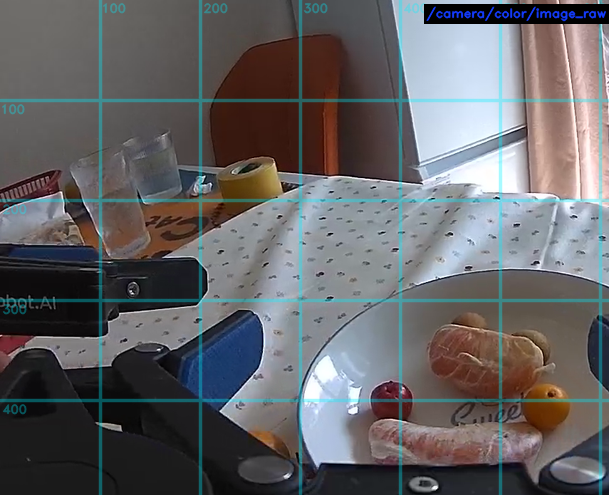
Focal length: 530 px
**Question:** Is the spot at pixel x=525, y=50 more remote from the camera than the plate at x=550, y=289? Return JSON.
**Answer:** {"estimate": true}

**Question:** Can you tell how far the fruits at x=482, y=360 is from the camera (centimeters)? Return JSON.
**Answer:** {"estimate_cm": 28.6}

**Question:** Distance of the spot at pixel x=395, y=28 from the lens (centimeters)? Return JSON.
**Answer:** {"estimate_cm": 99.4}

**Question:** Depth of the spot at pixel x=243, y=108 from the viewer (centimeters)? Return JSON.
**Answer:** {"estimate_cm": 138.2}

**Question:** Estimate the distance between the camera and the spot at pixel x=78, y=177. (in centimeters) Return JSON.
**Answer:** {"estimate_cm": 60.5}

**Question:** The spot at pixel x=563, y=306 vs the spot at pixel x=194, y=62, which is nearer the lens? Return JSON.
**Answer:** {"estimate": "spot at pixel x=563, y=306"}

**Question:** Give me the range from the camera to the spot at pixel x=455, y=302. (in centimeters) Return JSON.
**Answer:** {"estimate_cm": 34.5}

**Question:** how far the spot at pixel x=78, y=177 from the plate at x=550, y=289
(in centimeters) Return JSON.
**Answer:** {"estimate_cm": 53.3}

